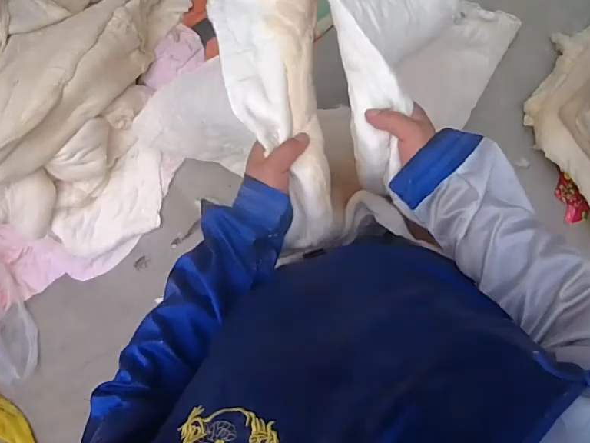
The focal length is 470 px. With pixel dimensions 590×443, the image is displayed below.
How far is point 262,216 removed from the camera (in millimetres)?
510

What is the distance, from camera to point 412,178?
1.647 feet

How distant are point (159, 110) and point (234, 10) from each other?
0.698 metres

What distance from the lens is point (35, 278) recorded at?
1.535 m

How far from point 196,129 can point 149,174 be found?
408 mm

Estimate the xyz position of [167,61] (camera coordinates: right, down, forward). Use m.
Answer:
(-0.411, -0.517, 1.429)

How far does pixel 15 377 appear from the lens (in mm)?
1534

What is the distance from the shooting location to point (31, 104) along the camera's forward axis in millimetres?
1138

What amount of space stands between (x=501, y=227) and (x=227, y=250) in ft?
0.965

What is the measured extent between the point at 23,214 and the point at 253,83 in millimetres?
1188

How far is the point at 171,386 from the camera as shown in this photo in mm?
428

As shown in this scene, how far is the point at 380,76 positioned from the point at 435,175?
4.78 inches

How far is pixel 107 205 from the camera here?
4.797 ft

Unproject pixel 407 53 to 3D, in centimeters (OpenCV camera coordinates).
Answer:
(17.2, -24.0, 65.2)

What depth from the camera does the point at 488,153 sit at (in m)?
0.498

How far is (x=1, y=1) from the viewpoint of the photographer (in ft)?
3.644

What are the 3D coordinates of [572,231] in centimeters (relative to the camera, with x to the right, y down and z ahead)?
(92.7, 7.6, 137.8)
